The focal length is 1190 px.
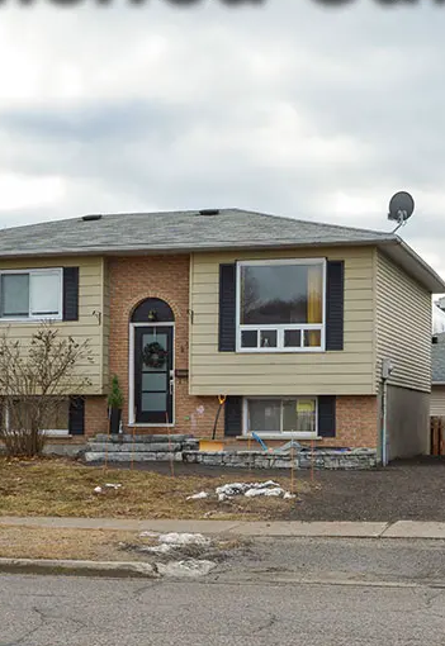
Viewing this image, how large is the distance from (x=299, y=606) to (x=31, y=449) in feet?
50.5

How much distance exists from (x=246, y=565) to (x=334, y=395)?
13073 mm

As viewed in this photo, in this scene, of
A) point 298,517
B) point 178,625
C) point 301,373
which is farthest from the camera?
point 301,373

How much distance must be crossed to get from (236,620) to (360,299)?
54.7ft

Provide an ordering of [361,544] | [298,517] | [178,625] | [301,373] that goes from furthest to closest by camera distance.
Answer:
[301,373], [298,517], [361,544], [178,625]

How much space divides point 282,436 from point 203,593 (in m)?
15.2

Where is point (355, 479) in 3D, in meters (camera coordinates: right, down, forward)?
(2.50, 2.94, 22.19)

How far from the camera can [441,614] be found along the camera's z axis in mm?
9747

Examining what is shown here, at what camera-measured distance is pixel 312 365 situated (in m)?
25.8

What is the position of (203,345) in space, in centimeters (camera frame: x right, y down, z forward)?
(-42, 50, 2666)

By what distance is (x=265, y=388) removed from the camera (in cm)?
2610

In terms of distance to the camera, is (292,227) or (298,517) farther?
(292,227)

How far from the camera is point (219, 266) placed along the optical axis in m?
26.7

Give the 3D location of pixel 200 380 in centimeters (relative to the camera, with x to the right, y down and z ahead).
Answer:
(-48, 129, 2656)

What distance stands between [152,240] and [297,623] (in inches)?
745

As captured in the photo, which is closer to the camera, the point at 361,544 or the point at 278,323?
the point at 361,544

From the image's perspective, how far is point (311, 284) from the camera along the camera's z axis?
2618cm

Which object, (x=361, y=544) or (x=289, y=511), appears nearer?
(x=361, y=544)

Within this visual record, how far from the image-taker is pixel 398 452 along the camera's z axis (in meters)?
29.1

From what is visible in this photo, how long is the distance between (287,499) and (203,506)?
150 cm

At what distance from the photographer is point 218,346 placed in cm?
2653

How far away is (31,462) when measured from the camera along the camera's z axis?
2405cm

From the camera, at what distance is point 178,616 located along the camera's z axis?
9.64m
